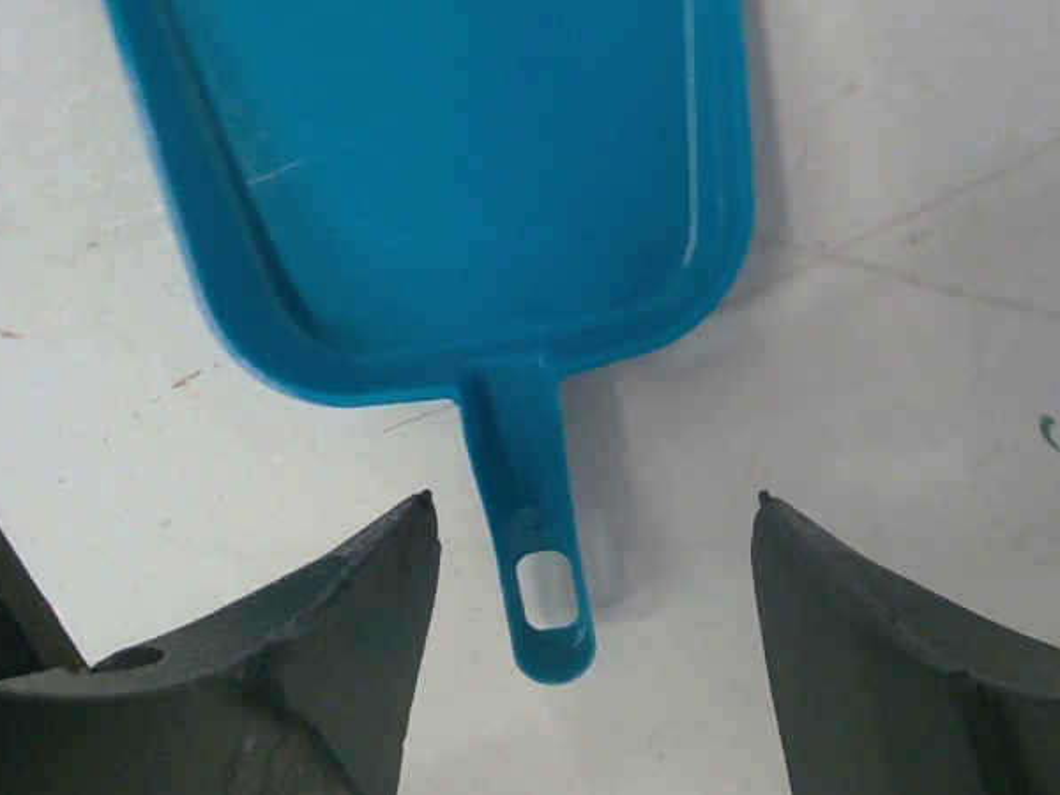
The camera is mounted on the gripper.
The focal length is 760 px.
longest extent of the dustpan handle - 7.6 centimetres
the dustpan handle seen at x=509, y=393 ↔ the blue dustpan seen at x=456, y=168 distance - 5.2 centimetres
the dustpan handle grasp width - 1.9 centimetres
